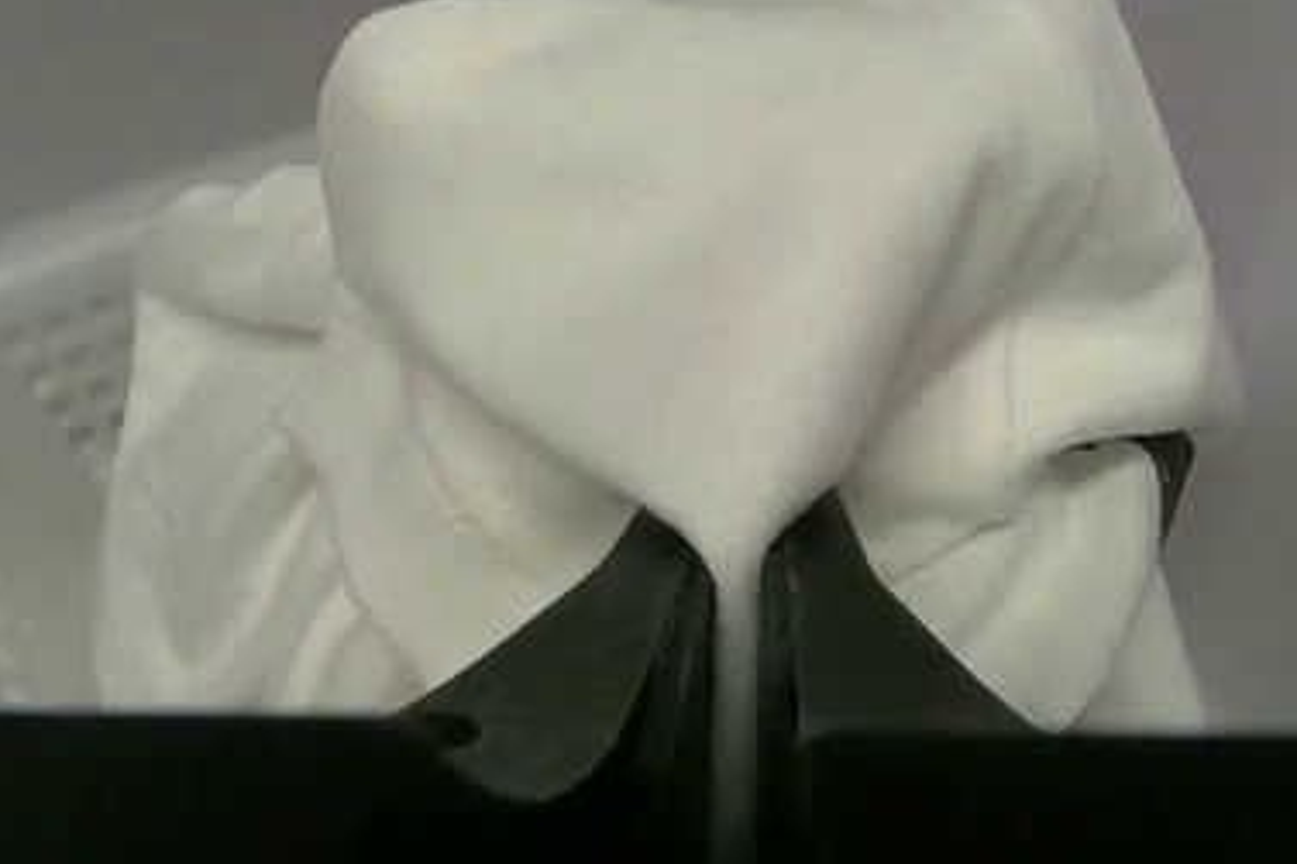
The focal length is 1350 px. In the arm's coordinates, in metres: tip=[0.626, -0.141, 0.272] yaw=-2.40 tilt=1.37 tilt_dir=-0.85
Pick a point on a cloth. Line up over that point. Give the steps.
Cloth: pixel (731, 246)
Where the gripper would land: (756, 487)
Offset right in the image ≈ -0.005 m
Offset up in the image ≈ 0.012 m
Image right, in the arm's axes = (cos(yaw), sin(yaw)) = (cos(-2.40), sin(-2.40)) = (-0.737, -0.675)
Image up, in the arm's axes = (-sin(yaw), cos(yaw)) = (0.675, -0.737)
Move = offset right · image right + offset up · image up = -0.005 · (-0.737, -0.675) + 0.012 · (0.675, -0.737) = (0.012, -0.005) m
Target = tip + move = (0.626, -0.141) + (0.012, -0.005) = (0.638, -0.146) m
Length of the move = √(0.012² + (-0.005)²) = 0.013 m
Lined up already (within 0.02 m)? 0.013 < 0.02, so yes
